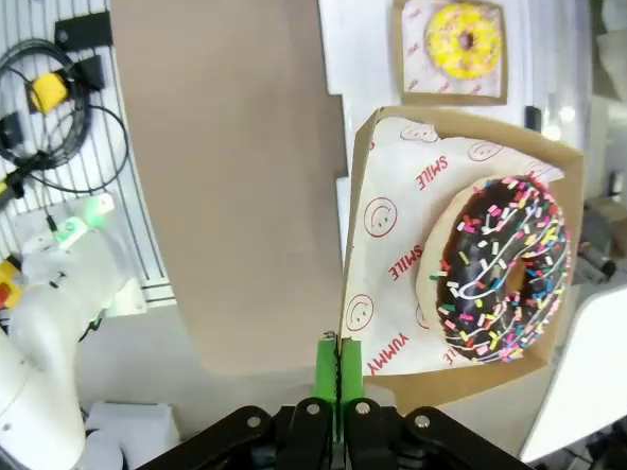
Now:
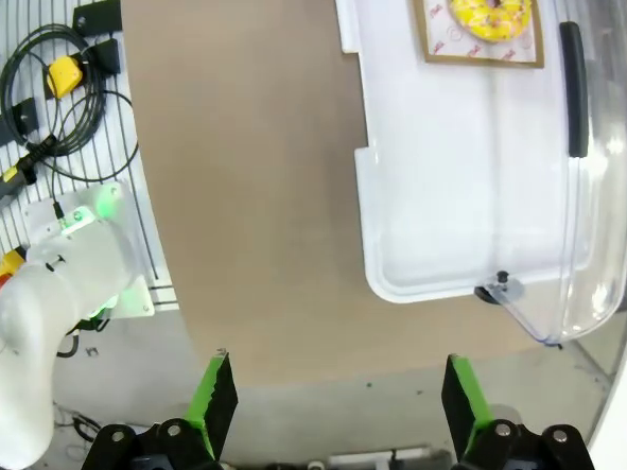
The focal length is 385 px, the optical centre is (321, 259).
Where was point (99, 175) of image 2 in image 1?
[88, 187]
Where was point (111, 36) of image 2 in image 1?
[94, 52]
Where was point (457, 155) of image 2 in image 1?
hidden
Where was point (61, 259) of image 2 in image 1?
[62, 275]
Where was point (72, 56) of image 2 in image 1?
[56, 72]
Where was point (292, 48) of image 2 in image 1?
[280, 84]
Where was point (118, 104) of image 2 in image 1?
[104, 119]
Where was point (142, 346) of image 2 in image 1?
[117, 328]
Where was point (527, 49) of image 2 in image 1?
[493, 84]
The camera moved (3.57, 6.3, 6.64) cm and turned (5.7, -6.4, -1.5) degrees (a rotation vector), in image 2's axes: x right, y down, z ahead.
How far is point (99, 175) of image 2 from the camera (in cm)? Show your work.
In image 1: (88, 187)
Lens distortion: too large to triangulate
Depth by eye ~ 54.9 cm
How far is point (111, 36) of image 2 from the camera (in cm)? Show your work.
In image 1: (94, 52)
Lens distortion: too large to triangulate
Depth by eye ~ 46.3 cm
